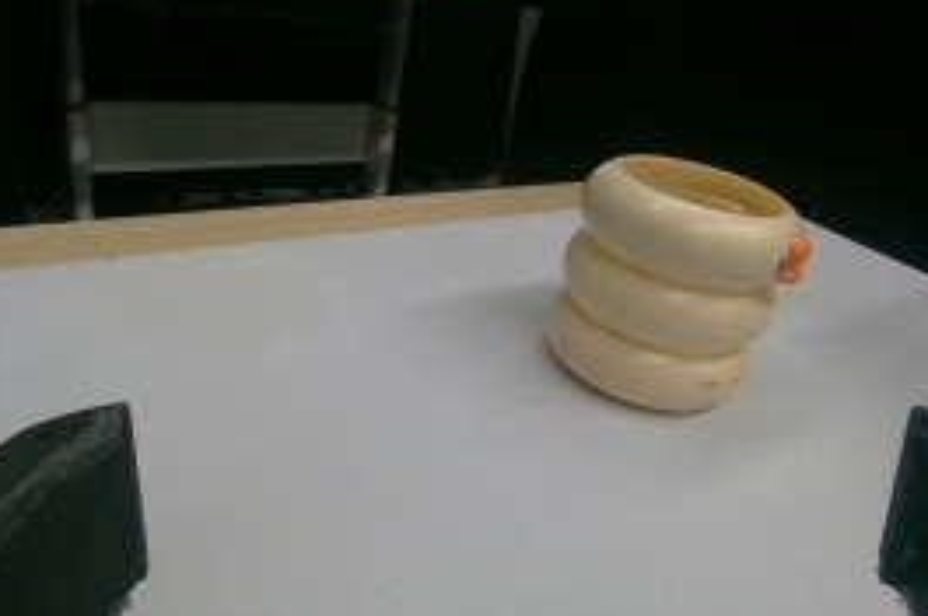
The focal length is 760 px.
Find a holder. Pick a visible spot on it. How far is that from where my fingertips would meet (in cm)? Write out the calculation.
Where the fingertips would meet: pixel (509, 432), depth ~ 11.4 cm
Holder: pixel (674, 285), depth ~ 32.9 cm
Forward = object depth - fingertip depth = 32.9 - 11.4 = 21.5 cm
Right of the fingertips ~ 9.0 cm
Down from the fingertips ~ -4.9 cm
Total distance = sqrt(forward**2 + right**2 + down**2) = sqrt(21.5**2 + 9.0**2 + (-4.9)**2) = 23.8 cm
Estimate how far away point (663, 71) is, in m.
1.48
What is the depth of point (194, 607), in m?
0.23
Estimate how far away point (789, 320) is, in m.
0.49
